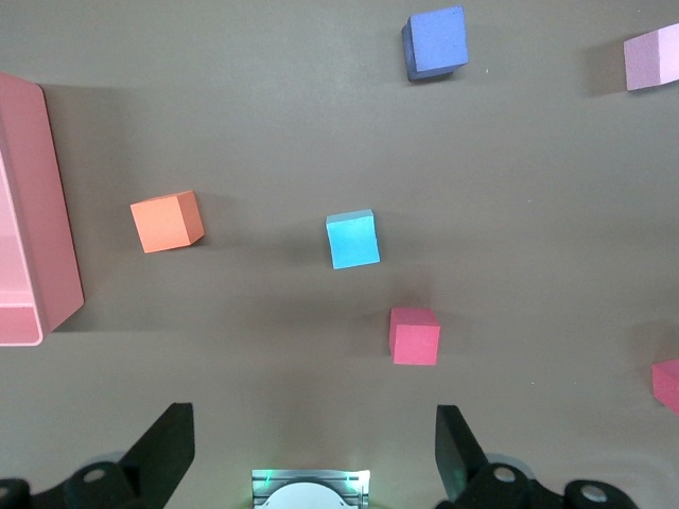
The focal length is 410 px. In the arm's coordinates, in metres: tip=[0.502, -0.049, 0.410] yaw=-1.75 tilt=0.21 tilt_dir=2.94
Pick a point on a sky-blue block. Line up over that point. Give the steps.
Sky-blue block: pixel (352, 235)
Going straight down, the gripper lands at: (334, 224)
Error right in the picture: about 0.022 m
Error up in the picture: about -0.015 m
Picture right, in the arm's axes = (cos(yaw), sin(yaw)) = (cos(-1.75), sin(-1.75)) = (-0.178, -0.984)
Picture up, in the arm's axes = (-sin(yaw), cos(yaw)) = (0.984, -0.178)
Move = error right * picture right + error up * picture up = 0.022 * (-0.178, -0.984) + (-0.015) * (0.984, -0.178) = (-0.019, -0.019) m
New position = tip + move = (0.502, -0.049) + (-0.019, -0.019) = (0.483, -0.068) m
Length of the move = sqrt((-0.019)^2 + (-0.019)^2) = 0.027 m
Lined up before the move (within 0.02 m)? 0.027 >= 0.02, so no
